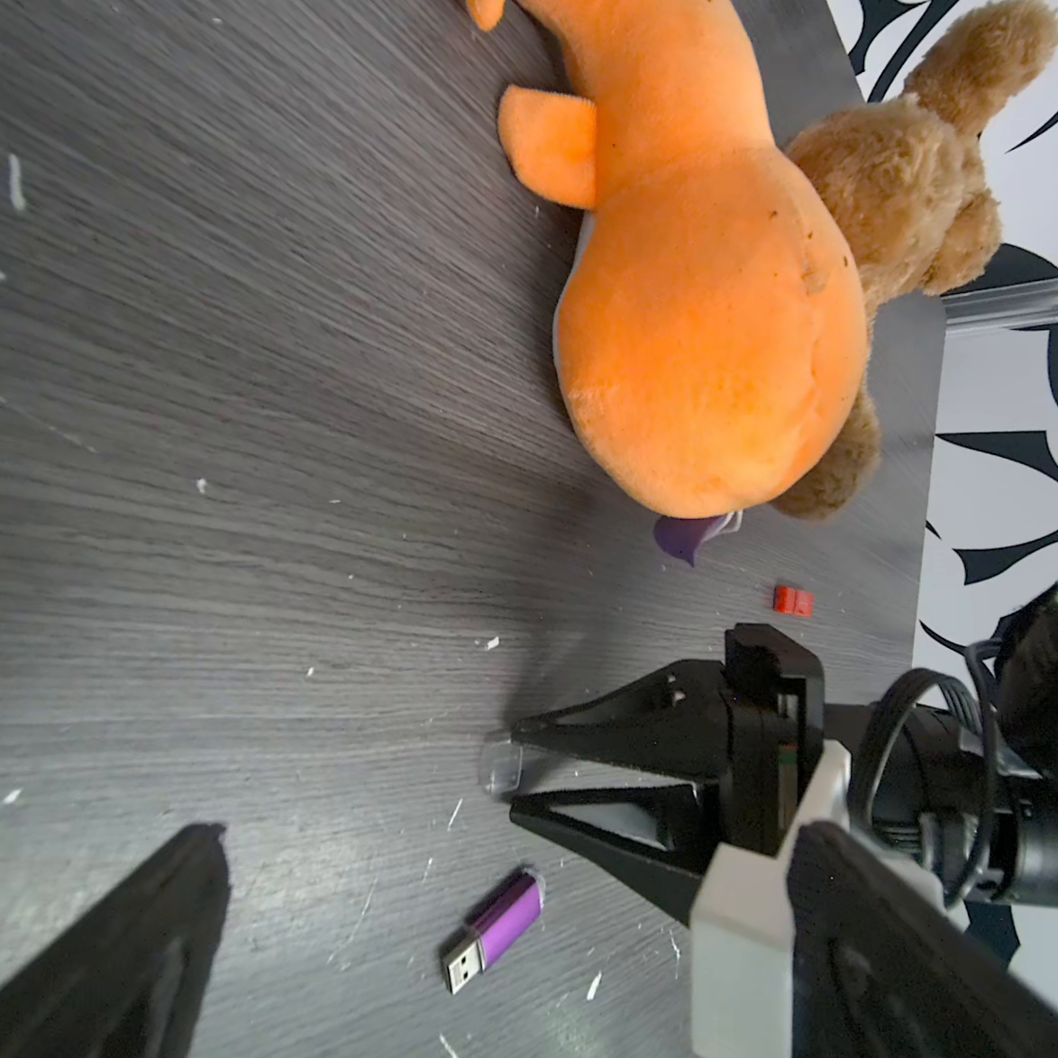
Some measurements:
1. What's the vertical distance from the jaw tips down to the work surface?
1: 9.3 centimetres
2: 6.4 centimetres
1: 9.3 centimetres
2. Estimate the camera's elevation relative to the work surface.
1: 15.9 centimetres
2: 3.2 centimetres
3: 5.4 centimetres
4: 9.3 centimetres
1: 15.9 centimetres
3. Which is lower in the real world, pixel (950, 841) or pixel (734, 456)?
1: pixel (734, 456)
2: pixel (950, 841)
1: pixel (734, 456)
